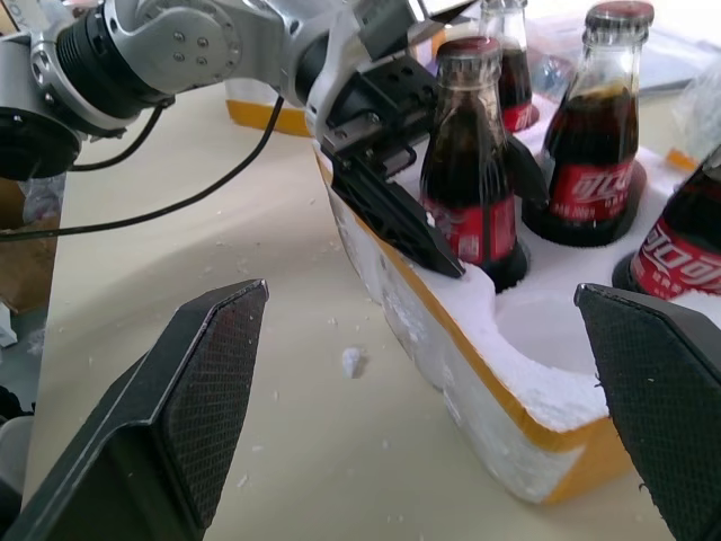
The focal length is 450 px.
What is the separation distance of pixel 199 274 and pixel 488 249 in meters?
0.259

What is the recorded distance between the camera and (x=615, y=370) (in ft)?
0.281

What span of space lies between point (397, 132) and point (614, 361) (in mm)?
157

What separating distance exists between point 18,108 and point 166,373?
0.864 ft

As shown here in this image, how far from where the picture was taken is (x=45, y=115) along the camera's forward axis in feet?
0.830

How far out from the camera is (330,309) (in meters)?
0.339

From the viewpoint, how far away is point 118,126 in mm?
276

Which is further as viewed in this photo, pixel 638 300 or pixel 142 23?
pixel 142 23

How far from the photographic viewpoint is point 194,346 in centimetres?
6.8

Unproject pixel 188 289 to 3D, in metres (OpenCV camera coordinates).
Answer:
(-0.142, 0.015, 0.377)

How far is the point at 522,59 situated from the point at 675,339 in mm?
283

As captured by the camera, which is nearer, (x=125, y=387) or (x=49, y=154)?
(x=125, y=387)

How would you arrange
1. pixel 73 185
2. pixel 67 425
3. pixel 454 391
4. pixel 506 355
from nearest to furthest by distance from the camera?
pixel 506 355, pixel 454 391, pixel 67 425, pixel 73 185

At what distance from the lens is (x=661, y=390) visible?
0.071 metres

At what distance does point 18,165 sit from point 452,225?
0.851ft

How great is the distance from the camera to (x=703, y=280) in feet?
0.617

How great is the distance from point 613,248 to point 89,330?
384 millimetres

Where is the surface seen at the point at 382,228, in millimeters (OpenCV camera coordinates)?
(13, -21, 224)

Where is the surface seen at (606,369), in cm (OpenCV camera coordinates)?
(5.1, 2.0, 8.9)

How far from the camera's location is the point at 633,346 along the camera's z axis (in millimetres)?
80

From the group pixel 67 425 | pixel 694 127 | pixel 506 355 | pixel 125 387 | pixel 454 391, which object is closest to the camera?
pixel 125 387

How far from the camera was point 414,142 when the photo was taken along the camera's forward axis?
229 mm

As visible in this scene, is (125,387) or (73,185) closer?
(125,387)
